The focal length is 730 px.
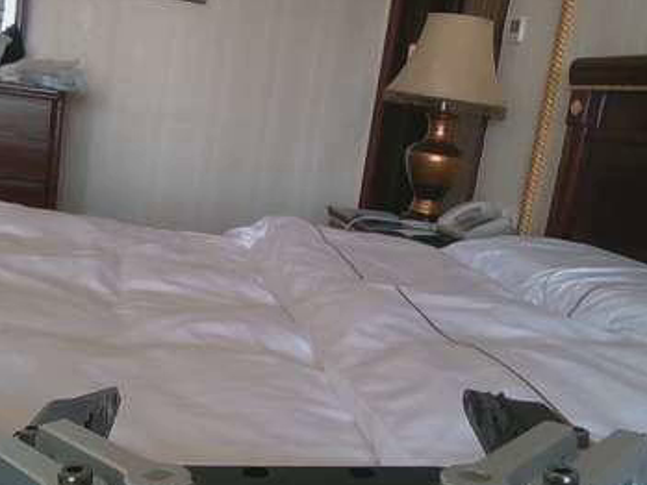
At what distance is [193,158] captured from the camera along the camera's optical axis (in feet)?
12.314

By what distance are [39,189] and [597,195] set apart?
2238 mm

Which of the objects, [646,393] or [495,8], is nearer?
[646,393]

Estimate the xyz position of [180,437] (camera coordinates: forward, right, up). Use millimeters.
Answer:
(692, -138, -188)

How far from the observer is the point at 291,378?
2.868ft

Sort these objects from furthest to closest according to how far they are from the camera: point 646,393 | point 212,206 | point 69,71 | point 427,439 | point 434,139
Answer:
point 212,206
point 69,71
point 434,139
point 646,393
point 427,439

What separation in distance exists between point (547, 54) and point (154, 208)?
6.894ft

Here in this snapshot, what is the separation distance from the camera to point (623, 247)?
2.004 metres

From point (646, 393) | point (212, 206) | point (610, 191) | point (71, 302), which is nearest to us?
point (646, 393)

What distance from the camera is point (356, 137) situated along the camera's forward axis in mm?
3992

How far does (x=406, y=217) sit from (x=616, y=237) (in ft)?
2.739

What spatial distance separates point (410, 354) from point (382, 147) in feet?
10.176

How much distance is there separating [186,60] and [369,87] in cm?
99.9

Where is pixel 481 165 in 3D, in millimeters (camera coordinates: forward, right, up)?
(2850, 598, 297)

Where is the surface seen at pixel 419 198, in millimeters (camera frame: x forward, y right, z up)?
(2726, 350, 162)

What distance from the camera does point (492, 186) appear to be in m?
2.760

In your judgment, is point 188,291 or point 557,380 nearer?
point 557,380

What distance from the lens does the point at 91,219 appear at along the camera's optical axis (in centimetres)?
170.1

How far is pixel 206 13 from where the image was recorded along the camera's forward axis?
362.2 centimetres

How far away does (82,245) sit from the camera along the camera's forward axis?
4.752ft

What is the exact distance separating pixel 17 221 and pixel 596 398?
121.9cm

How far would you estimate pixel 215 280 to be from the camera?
1.314 metres

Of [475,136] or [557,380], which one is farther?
[475,136]
